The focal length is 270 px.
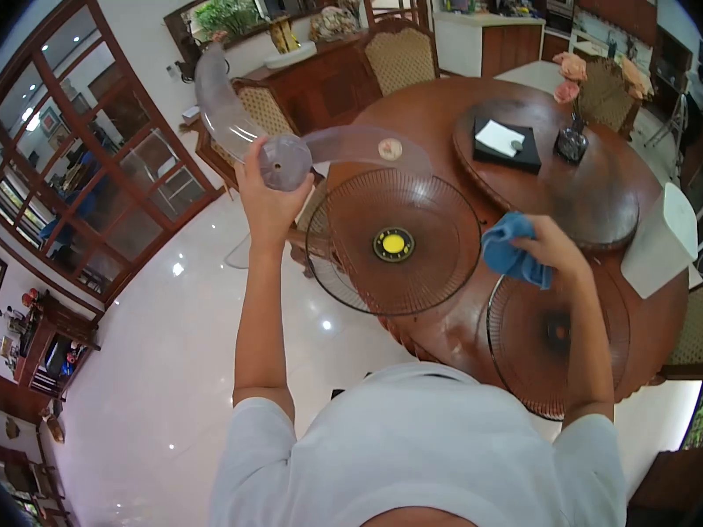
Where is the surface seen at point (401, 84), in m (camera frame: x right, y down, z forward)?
(0.284, -1.034, 1.295)

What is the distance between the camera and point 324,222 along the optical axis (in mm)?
803

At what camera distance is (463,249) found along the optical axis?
0.654 metres

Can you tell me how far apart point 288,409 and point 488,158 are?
82.1 cm

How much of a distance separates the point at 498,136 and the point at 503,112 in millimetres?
272

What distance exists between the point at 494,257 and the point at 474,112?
2.527ft

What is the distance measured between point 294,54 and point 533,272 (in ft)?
7.025

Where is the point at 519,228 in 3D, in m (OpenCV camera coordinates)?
(0.222, -0.047, 0.309)

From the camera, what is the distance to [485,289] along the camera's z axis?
59.9cm

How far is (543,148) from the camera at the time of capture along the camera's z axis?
0.676 m

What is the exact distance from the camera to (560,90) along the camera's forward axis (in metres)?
0.482

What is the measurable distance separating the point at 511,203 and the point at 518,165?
0.539ft

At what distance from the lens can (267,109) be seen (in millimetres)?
1030

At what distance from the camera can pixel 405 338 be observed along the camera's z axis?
608 millimetres

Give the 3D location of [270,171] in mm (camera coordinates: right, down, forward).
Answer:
(-102, -115, 316)

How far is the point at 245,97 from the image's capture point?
0.926m

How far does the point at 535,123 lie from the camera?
0.767 m
